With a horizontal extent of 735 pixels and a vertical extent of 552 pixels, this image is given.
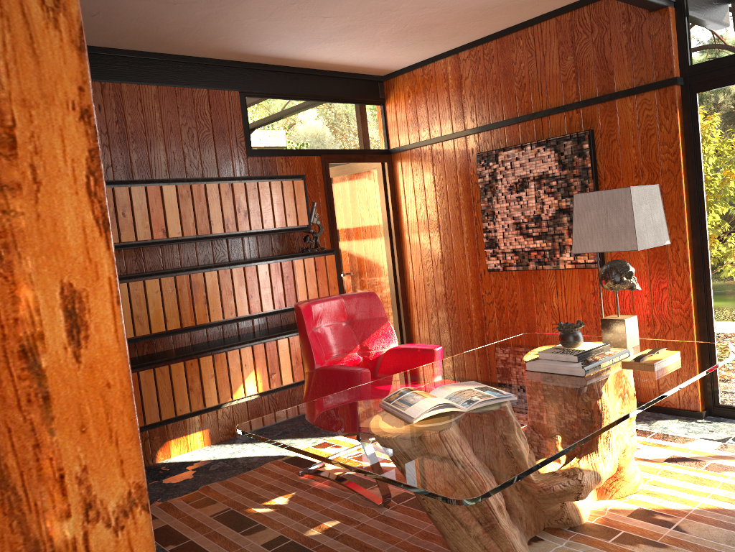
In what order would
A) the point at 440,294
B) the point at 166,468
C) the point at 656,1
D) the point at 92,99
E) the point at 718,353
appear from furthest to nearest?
1. the point at 440,294
2. the point at 166,468
3. the point at 656,1
4. the point at 718,353
5. the point at 92,99

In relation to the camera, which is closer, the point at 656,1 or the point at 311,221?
the point at 656,1

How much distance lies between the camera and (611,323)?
295 centimetres

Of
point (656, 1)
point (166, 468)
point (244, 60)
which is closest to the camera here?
point (656, 1)

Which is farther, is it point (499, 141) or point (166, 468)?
point (499, 141)

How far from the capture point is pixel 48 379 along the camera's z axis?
45cm

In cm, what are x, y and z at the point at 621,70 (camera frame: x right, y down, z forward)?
(153, -123, 382)

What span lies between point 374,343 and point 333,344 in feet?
0.76

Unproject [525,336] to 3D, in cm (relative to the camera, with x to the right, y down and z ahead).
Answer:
(86, 33, 349)

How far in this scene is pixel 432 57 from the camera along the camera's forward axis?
4.89 m

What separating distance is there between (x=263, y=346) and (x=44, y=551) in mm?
3763

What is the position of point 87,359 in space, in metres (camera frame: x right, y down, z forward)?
(-0.21, 0.06, 0.47)

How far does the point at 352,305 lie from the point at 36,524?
10.6 ft

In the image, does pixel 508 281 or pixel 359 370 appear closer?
pixel 359 370

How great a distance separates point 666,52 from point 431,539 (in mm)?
2931

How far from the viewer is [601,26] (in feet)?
12.7

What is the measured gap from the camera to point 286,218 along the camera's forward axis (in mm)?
4319

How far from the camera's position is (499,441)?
190cm

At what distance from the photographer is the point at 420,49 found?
465 cm

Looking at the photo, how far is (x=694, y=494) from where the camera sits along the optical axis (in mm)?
2784

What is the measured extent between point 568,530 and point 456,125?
312 cm

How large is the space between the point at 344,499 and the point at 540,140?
261cm

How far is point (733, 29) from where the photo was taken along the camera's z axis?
3.42m
